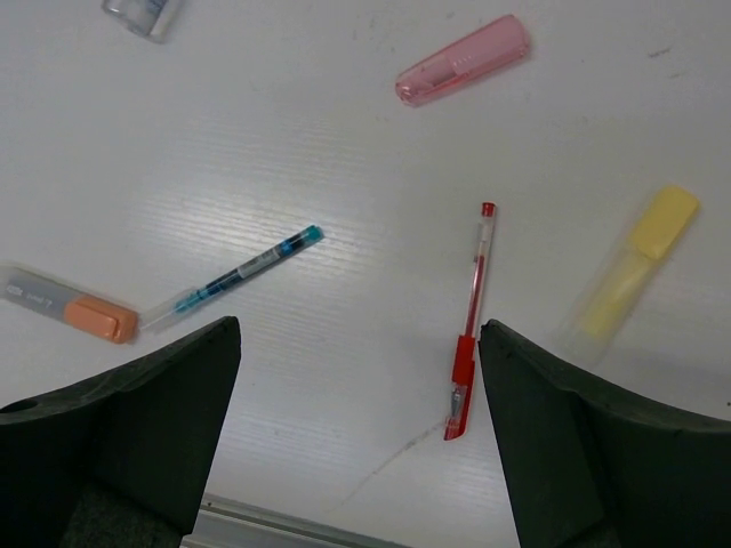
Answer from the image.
Q1. How far does the camera sit from pixel <77, 63>? Reply in plain English.
A1. The depth is 33.0 centimeters.

Q2. the camera and pixel <360, 268> more than 42 centimeters apart? True or false?
A2. false

Q3. Give the 3D distance separating pixel <360, 268> and pixel <62, 216>. Reply in plain English.
A3. They're about 22.8 centimeters apart.

Q4. Let me know how far beyond pixel <607, 408> pixel <391, 410> sits along the viewing direction. Reply in plain English.
A4. 21.3 centimeters.

Q5. At what distance from the camera does pixel <400, 174> appear? Reply in plain English.
A5. Roughly 29.2 centimeters from the viewpoint.

Q6. Could you estimate how far pixel <62, 216> is from the camera? Reply in plain English.
A6. 32.9 centimeters, roughly.

Q7. What's the depth of pixel <290, 320> in this frame? Reply in plain English.
A7. I'd say 30.0 centimeters.

